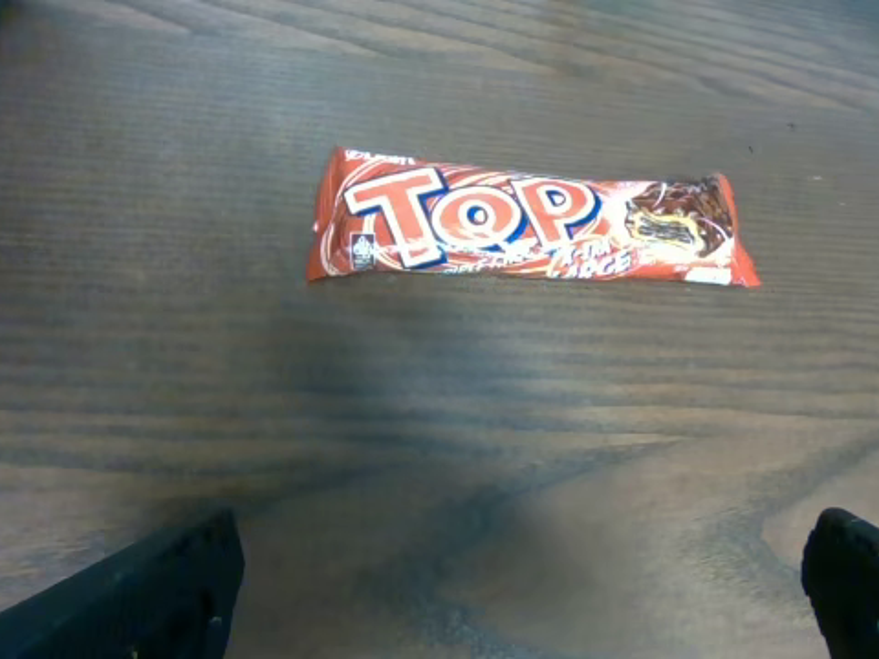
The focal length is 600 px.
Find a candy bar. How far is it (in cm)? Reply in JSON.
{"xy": [524, 231], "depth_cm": 21.8}
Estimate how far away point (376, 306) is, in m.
0.206
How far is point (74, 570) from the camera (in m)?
0.151
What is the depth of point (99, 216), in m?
0.194
